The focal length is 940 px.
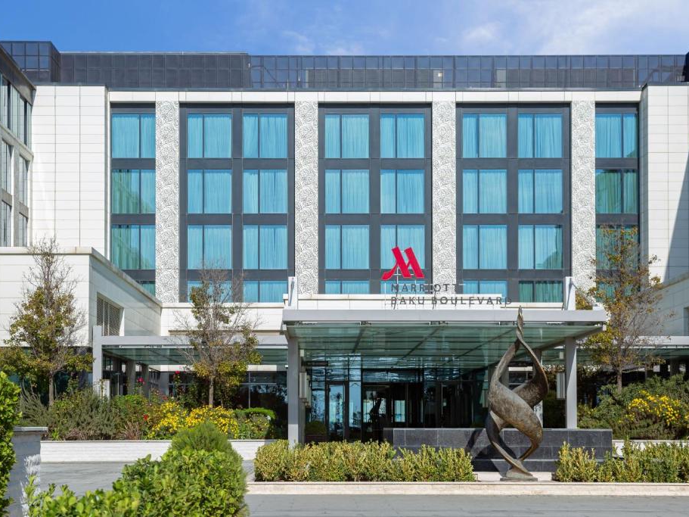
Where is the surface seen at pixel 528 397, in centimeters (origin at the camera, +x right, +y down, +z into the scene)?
(435, 330, 2227)

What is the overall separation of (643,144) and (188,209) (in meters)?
27.0

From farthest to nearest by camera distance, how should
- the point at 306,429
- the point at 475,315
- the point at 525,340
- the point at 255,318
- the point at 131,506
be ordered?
the point at 255,318 → the point at 306,429 → the point at 525,340 → the point at 475,315 → the point at 131,506

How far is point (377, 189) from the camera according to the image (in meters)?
56.2

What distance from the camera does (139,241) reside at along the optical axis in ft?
182

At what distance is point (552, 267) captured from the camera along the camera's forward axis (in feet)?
182

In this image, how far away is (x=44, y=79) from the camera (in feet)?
187

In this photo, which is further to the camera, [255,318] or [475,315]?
[255,318]

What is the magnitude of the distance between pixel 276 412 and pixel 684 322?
1895 cm

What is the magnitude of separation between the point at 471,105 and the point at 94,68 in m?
23.2

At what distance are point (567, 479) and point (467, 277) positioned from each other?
115 feet

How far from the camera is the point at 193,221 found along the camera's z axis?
5591 centimetres

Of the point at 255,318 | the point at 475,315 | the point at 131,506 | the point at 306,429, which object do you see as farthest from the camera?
the point at 255,318

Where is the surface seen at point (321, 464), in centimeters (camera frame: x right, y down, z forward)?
(-52, 455, 2083)

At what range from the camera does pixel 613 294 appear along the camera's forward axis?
37.9 meters

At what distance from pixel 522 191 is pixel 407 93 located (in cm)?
900

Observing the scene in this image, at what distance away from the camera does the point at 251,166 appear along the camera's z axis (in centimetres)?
5622

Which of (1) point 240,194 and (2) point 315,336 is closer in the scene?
(2) point 315,336

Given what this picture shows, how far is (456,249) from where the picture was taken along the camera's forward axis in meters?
55.6

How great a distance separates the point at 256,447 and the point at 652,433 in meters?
13.2

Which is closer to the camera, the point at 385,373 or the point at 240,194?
the point at 385,373

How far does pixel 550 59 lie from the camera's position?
58209 mm

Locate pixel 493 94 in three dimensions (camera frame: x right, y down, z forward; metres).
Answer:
(8.88, -9.74, 56.09)
